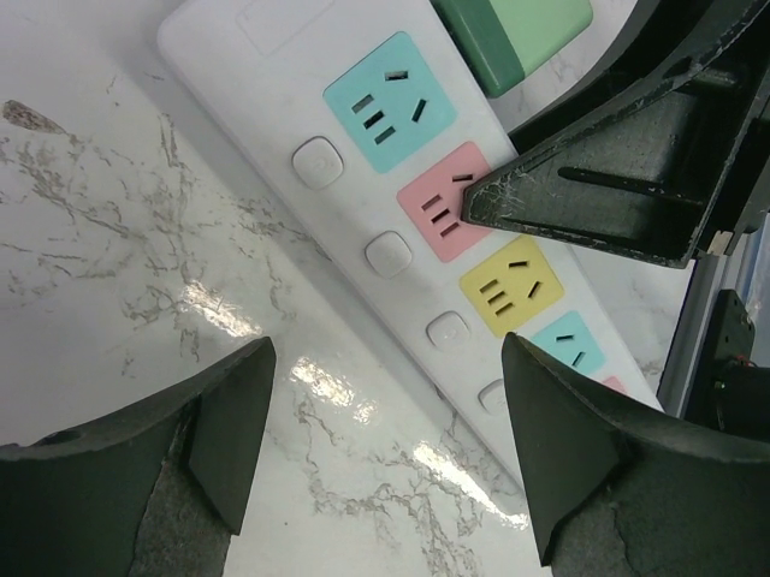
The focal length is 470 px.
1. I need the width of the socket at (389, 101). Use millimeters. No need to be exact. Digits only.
34
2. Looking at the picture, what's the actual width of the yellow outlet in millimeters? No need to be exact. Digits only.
34
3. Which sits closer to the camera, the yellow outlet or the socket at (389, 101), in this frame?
socket
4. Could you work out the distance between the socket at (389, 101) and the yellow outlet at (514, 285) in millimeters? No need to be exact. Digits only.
85
